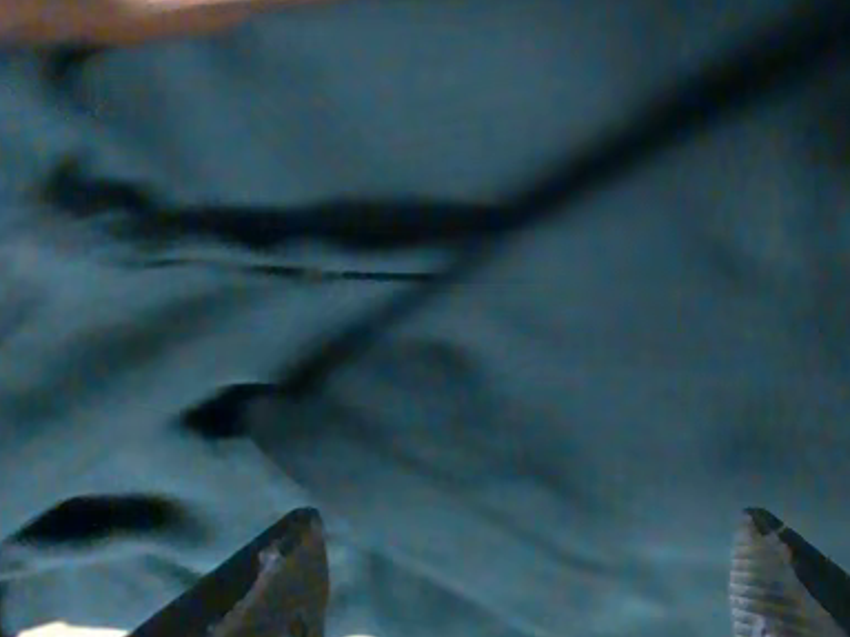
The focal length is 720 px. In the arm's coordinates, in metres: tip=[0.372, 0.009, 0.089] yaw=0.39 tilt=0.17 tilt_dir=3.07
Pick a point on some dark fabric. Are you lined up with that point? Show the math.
Dark fabric: at (482, 305)
Spot straight below the gripper: (588, 315)
Error right in the image ~ -0.026 m
Error up in the image ~ 0.002 m
Image right, in the arm's axes = (cos(yaw), sin(yaw)) = (cos(0.39), sin(0.39)) = (0.925, 0.380)
Image up, in the arm's axes = (-sin(yaw), cos(yaw)) = (-0.380, 0.925)
Move = error right * image right + error up * image up = -0.026 * (0.925, 0.380) + 0.002 * (-0.380, 0.925) = (-0.025, -0.008) m
New position = tip + move = (0.372, 0.009) + (-0.025, -0.008) = (0.347, 0.001) m
Length of the move = sqrt((-0.025)**2 + (-0.008)**2) = 0.026 m
Lined up (within 0.02 m)? 0.026 >= 0.02, so no
